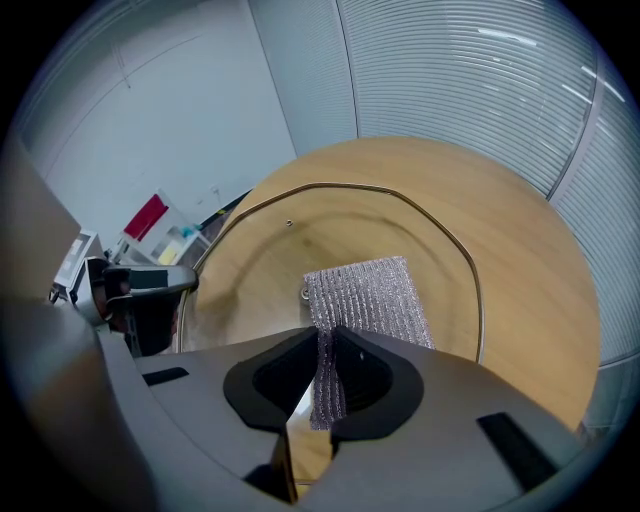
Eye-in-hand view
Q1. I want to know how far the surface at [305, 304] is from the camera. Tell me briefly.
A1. Depth: 7.0 inches.

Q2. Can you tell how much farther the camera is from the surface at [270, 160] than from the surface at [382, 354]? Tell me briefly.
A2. 64.0 inches farther.

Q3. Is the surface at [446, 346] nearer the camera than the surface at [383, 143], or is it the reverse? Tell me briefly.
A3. The surface at [446, 346] is in front.

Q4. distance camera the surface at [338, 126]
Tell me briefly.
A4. It's roughly 35.7 inches from the lens.

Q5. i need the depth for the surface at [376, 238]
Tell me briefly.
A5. I'd estimate 8.5 inches.

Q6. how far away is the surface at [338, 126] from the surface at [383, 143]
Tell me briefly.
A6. Straight line: 27.6 inches.

